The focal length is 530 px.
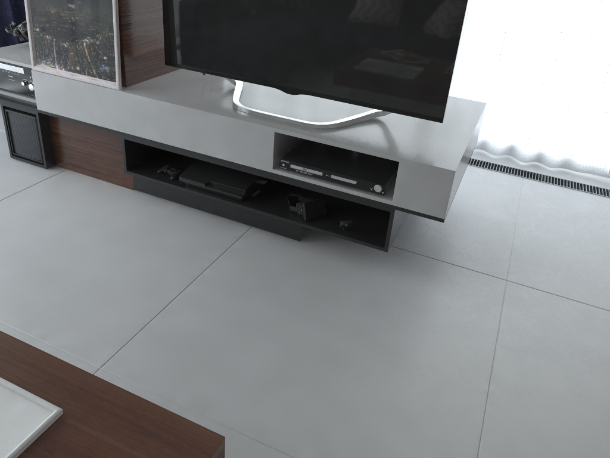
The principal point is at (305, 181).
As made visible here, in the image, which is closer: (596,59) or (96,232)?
(96,232)

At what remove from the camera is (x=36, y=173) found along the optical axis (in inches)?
102

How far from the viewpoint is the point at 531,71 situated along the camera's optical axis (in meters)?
2.98

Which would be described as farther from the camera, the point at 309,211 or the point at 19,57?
the point at 19,57

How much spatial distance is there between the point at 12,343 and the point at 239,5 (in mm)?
1444

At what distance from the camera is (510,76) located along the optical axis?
9.92ft

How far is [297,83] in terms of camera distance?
2.10 meters

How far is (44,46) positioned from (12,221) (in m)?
0.78

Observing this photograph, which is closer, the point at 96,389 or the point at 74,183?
the point at 96,389

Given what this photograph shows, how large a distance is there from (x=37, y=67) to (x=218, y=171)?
956 millimetres

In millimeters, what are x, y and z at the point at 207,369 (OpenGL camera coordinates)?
(-292, -557, -1566)

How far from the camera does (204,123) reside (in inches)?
82.9

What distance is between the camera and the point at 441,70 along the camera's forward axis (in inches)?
72.8

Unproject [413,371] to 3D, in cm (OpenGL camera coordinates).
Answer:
(33, -58, -162)

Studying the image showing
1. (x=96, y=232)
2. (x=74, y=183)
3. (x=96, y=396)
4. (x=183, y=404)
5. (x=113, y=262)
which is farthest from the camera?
(x=74, y=183)

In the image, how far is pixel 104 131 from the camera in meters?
2.43

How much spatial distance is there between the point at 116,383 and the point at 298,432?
535 mm

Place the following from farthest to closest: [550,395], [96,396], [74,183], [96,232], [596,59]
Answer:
[596,59] → [74,183] → [96,232] → [550,395] → [96,396]

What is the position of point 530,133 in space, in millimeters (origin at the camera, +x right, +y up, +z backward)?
(1312, 283, -3063)

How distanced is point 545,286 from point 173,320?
1.42m

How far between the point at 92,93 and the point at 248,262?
1019 mm

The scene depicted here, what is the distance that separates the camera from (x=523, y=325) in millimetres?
1850

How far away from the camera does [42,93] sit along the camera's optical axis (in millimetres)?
2419
